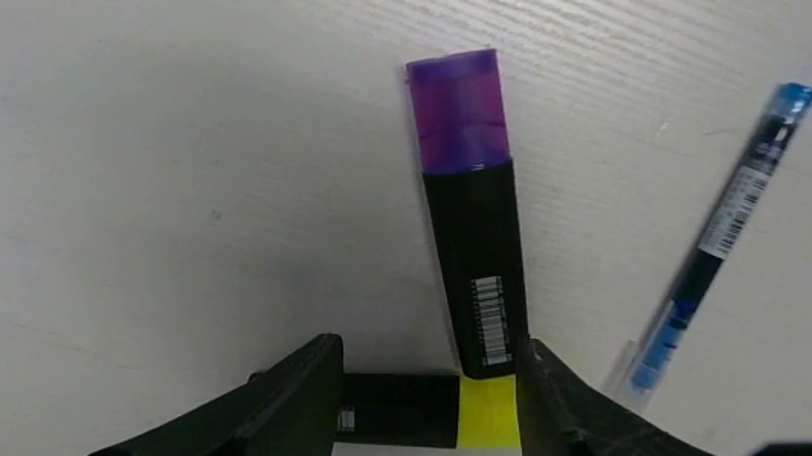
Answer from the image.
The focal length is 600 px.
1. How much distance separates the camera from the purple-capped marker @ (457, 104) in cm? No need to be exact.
17 cm
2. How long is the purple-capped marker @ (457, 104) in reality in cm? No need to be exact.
10 cm
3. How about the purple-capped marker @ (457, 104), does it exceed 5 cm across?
no
